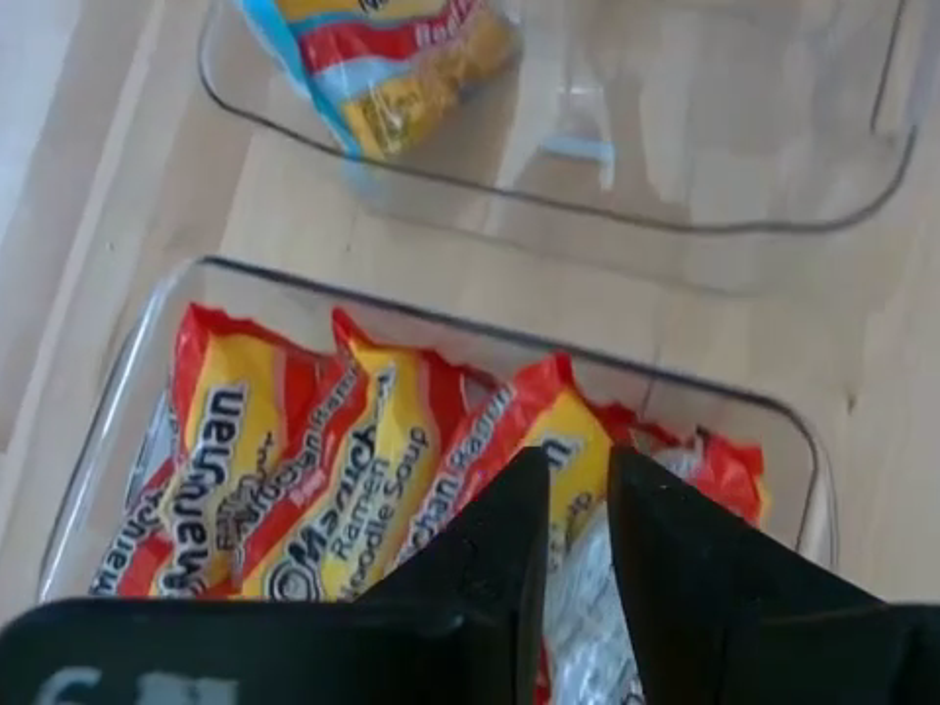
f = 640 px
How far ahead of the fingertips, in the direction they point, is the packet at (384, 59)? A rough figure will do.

roughly 20cm

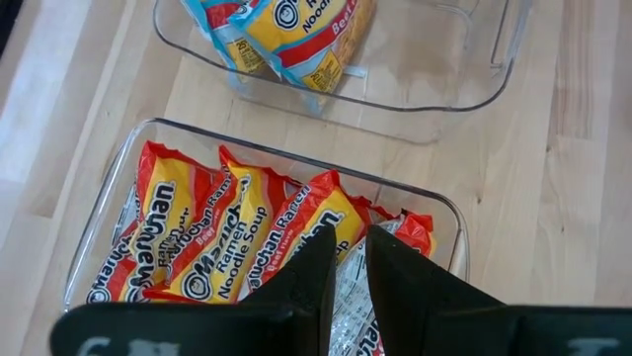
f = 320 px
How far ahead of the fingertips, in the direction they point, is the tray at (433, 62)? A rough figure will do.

roughly 24cm

